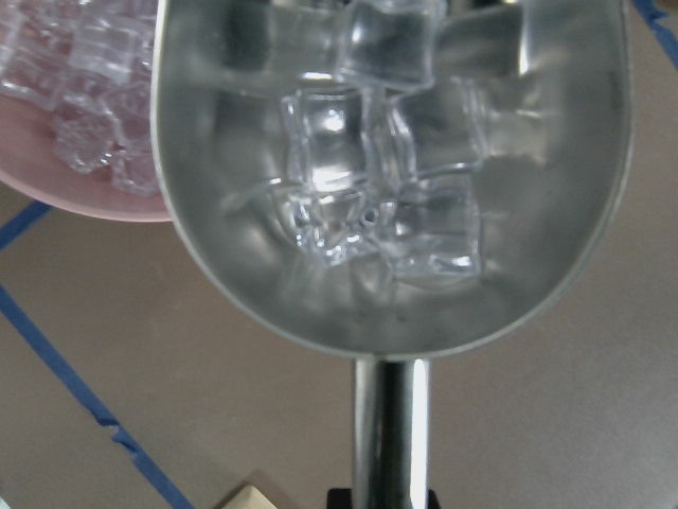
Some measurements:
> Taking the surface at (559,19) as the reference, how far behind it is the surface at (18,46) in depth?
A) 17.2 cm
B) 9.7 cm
B
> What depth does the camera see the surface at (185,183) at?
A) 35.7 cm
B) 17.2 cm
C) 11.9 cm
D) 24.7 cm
C
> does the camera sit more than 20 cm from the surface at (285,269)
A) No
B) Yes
A
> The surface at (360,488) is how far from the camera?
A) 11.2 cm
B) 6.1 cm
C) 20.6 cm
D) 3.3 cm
A
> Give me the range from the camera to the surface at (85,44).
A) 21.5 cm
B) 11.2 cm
A
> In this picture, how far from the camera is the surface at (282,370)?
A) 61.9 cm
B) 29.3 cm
B
